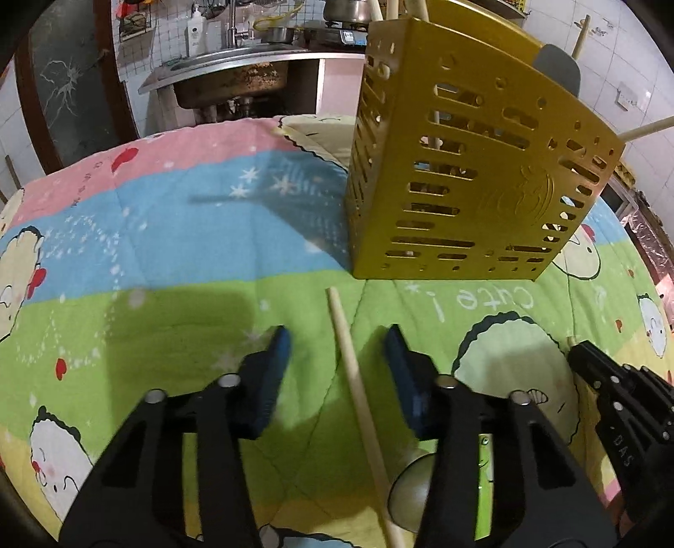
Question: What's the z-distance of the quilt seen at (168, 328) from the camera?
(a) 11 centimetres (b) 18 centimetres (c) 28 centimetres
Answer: a

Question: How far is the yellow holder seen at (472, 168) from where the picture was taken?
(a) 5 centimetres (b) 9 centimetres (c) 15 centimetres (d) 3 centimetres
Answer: b

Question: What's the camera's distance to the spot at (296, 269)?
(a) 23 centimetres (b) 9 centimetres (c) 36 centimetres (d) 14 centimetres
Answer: d

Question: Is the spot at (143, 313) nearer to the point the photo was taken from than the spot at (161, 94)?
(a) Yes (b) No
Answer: a

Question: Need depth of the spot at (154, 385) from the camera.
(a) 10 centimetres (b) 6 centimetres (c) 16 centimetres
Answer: a

